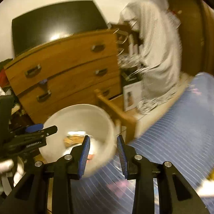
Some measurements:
spatial distance pixel x=96, y=151 to pixel x=140, y=149 (cm) = 22.5
nearer to lens (the blue bed cover @ x=185, y=123 / pixel x=140, y=149) = pixel x=140, y=149
front-most of pixel x=96, y=151, pixel x=180, y=118 = pixel x=180, y=118
pixel x=145, y=148 range from camera (cm) = 23.2
